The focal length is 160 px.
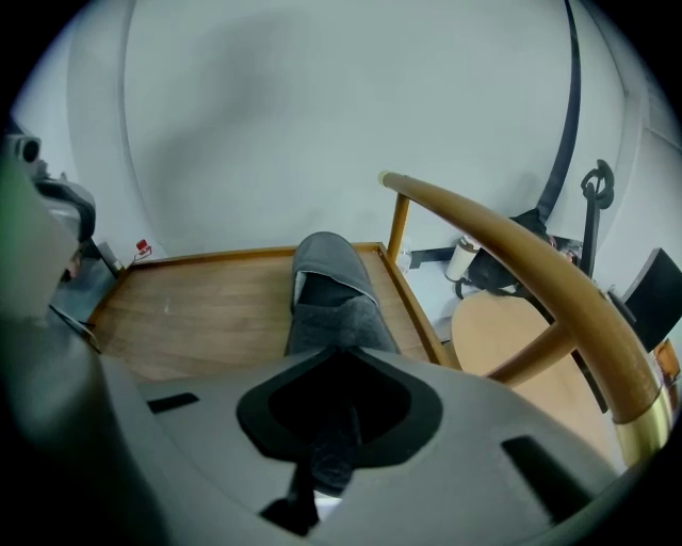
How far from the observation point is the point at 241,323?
18.1 cm

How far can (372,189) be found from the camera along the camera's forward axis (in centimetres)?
40.8

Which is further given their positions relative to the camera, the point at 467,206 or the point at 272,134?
the point at 272,134

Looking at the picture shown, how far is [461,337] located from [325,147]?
0.607 metres

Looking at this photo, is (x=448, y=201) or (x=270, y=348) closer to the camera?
(x=448, y=201)

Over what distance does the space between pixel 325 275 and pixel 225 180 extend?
1.260 ft

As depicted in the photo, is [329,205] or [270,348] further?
[329,205]

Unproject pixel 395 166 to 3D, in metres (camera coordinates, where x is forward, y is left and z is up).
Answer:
(0.376, -0.142, 0.270)

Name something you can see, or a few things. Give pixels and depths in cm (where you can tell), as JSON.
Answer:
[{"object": "gray slipper", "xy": [329, 287], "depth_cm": 16.6}, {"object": "brown table", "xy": [191, 309]}, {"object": "wooden chair", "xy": [501, 242]}, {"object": "white wall", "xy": [321, 129], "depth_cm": 29.6}, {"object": "chair rail", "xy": [533, 268]}]

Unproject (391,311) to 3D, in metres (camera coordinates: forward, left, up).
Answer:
(0.196, -0.063, -0.056)

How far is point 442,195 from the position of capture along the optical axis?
0.132 metres

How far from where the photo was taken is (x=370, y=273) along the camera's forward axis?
251mm

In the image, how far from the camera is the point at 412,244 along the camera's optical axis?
0.566m

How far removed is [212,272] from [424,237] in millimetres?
628

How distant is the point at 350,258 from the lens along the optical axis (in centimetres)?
20.7

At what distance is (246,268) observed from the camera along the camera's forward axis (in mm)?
255

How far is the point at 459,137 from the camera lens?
1.066 feet

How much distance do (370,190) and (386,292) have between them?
310 millimetres
